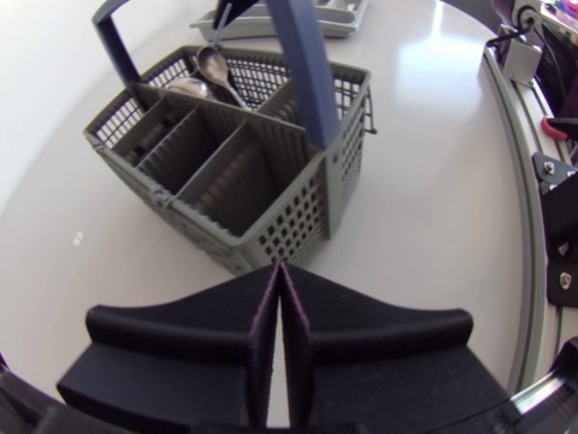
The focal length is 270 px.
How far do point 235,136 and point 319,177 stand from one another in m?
0.067

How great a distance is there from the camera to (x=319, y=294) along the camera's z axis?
7.1 centimetres

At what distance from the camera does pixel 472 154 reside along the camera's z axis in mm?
258

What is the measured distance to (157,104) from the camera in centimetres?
22.1

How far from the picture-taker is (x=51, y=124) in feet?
1.492

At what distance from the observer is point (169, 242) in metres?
0.264

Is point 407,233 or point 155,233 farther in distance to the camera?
point 155,233

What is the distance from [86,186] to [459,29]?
79.8cm

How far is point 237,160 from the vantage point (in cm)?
19.6

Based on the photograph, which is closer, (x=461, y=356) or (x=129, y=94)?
(x=461, y=356)

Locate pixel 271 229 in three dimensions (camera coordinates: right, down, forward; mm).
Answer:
(-10, 7, 153)

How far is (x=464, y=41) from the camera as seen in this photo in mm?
386

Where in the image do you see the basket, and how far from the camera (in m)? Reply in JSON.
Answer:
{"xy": [229, 157], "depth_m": 0.190}

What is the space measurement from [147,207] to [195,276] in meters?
0.114

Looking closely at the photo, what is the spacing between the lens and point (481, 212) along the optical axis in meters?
0.225

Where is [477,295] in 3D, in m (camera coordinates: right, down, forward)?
(0.164, 0.072, 0.190)

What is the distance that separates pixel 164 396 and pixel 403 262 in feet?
0.721

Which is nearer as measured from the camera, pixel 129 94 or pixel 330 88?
pixel 330 88
